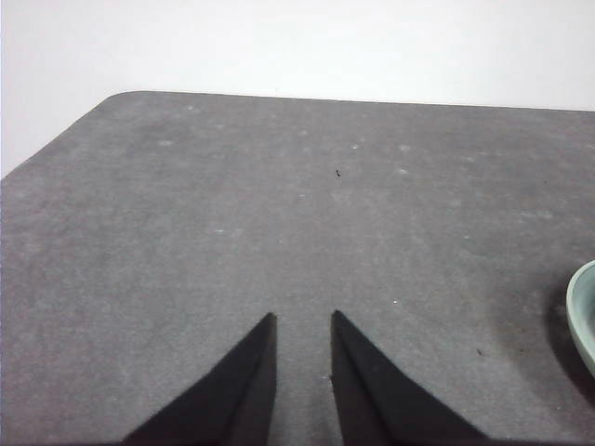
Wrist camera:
Q: Give me the depth of pixel [123, 281]. (Unit: inches) Just the number.
A: 12.1
Q: What distance separates pixel [274, 412] from pixel [138, 146]? (Unit: inches) Just the number.
A: 15.4
Q: Please estimate how far pixel [102, 245] lies from pixel [357, 326]. (Unit: inches) Just the number.
A: 8.4
